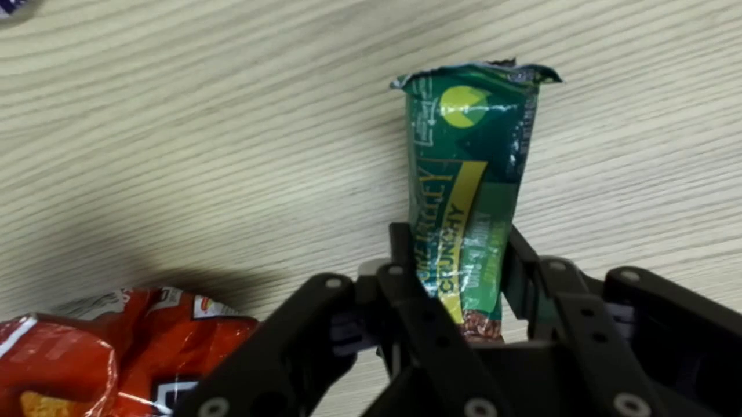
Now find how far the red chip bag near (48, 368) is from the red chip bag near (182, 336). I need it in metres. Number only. 0.055
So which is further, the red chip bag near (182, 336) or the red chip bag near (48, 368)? red chip bag near (182, 336)
